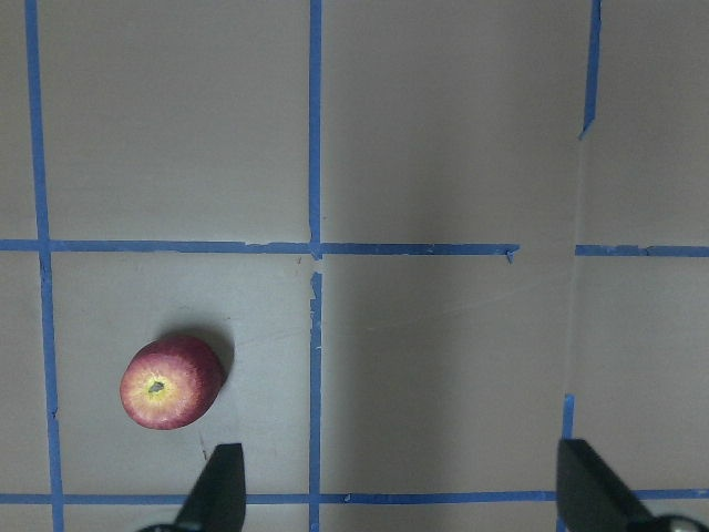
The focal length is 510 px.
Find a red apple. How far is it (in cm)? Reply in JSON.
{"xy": [173, 379], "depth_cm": 41.5}
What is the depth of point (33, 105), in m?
0.436
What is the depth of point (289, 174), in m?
0.452
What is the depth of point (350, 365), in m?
0.474
